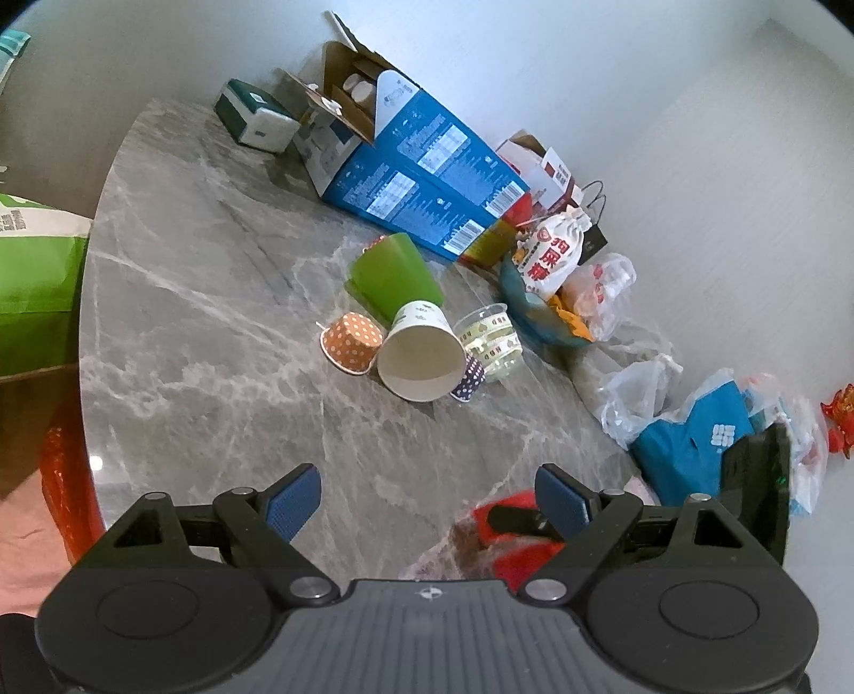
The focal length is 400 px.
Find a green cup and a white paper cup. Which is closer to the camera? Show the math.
Green cup: pixel (389, 275), depth ≈ 37.0 cm
White paper cup: pixel (422, 357), depth ≈ 31.6 cm
Depths: 31.6 < 37.0
Answer: white paper cup
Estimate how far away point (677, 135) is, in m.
0.87
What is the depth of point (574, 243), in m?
0.66
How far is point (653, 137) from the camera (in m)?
0.92
